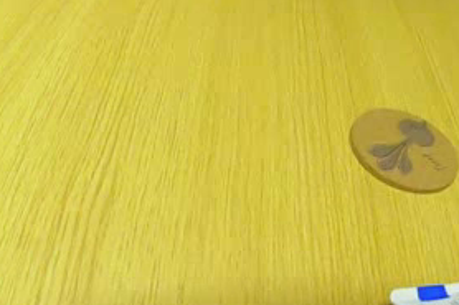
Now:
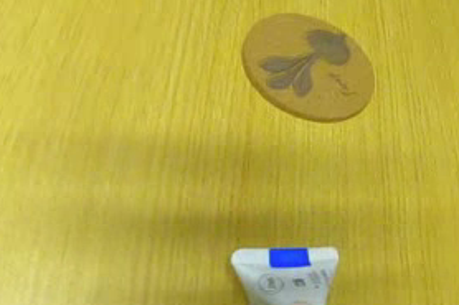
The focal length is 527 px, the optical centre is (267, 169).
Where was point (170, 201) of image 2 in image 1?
[325, 266]
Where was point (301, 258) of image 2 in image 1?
[440, 292]
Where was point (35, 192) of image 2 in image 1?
[212, 265]
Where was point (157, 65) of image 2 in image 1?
[287, 157]
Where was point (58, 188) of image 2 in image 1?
[232, 262]
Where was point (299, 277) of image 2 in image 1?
out of view
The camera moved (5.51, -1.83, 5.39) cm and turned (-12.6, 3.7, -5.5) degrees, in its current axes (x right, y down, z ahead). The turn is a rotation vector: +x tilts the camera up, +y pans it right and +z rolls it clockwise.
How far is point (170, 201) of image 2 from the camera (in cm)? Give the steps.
In image 1: (325, 266)
Lens distortion: too large to triangulate
Depth ≈ 24.0 cm
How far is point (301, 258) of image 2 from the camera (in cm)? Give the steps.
In image 1: (440, 292)
Lens distortion: too large to triangulate
Depth ≈ 21.9 cm
